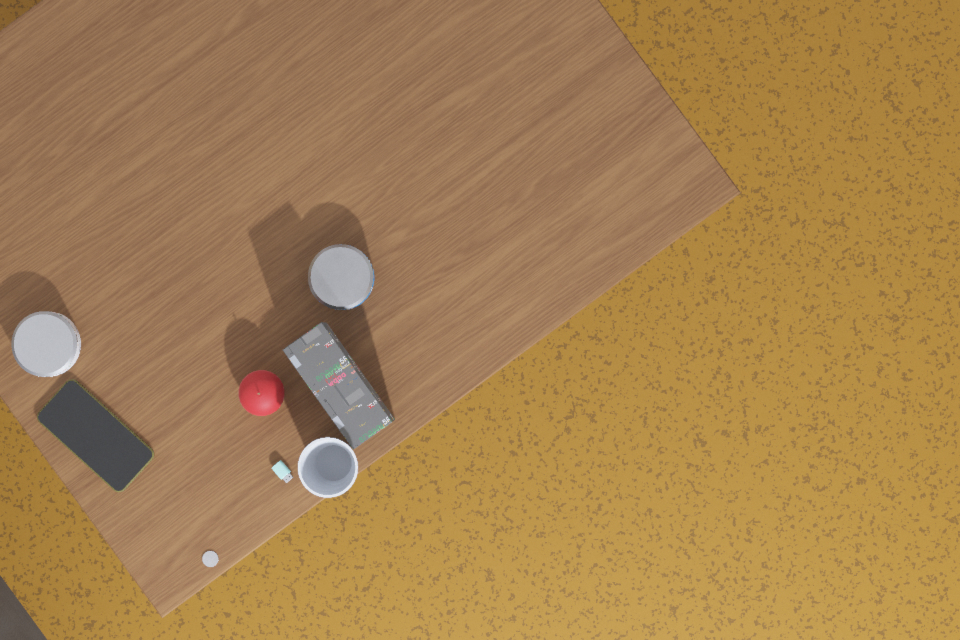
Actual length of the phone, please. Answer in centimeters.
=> 15
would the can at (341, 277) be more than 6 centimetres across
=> yes
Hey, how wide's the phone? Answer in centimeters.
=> 7
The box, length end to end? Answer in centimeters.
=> 15
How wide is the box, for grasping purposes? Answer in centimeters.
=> 6
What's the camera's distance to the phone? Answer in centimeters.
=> 277
